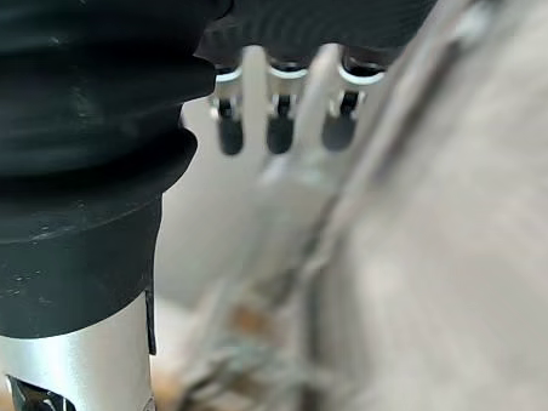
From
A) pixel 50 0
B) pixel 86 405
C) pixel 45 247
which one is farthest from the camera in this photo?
pixel 86 405

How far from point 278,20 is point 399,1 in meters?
0.023

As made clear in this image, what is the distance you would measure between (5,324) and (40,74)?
5.2 cm

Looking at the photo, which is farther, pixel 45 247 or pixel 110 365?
pixel 110 365

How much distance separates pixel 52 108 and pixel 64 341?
0.052 meters

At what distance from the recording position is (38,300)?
0.066m

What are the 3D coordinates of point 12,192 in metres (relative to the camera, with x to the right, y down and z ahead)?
(-0.039, -0.002, 0.052)

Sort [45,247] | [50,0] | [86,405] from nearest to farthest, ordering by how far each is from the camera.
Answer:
1. [50,0]
2. [45,247]
3. [86,405]

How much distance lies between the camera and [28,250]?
2.33 inches

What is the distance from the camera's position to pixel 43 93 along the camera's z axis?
45 millimetres

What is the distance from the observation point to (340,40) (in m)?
0.082

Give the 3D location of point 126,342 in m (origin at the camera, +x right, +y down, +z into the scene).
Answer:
(-0.034, 0.032, 0.085)

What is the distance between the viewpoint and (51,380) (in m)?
0.077

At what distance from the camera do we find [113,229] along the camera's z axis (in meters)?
0.066

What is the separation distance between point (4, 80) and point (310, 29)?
0.059 metres

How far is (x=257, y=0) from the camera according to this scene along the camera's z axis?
67 millimetres

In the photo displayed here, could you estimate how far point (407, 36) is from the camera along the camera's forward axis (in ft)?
0.271

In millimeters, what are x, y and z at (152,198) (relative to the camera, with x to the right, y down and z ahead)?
(-22, -1, 65)

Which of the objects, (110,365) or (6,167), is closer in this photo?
(6,167)

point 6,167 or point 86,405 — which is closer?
point 6,167

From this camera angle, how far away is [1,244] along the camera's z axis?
0.057 metres
